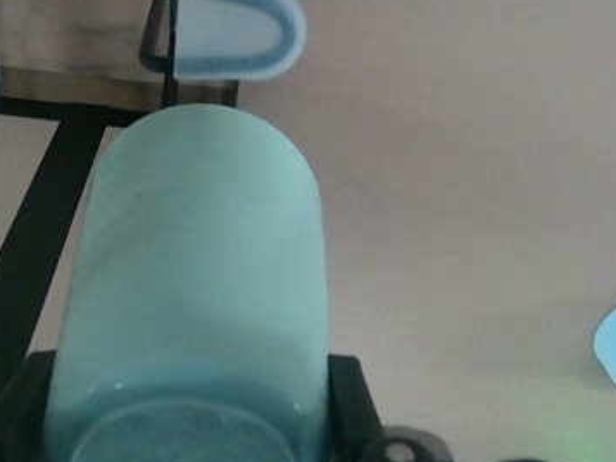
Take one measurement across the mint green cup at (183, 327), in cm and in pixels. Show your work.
Physical size ≈ 5.4 cm
Edge pixels: (62, 327), (326, 327)
Size in the image = 326 − 62 = 264 px
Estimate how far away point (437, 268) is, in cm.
35.9
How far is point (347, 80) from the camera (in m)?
0.297
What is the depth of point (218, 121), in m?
0.177
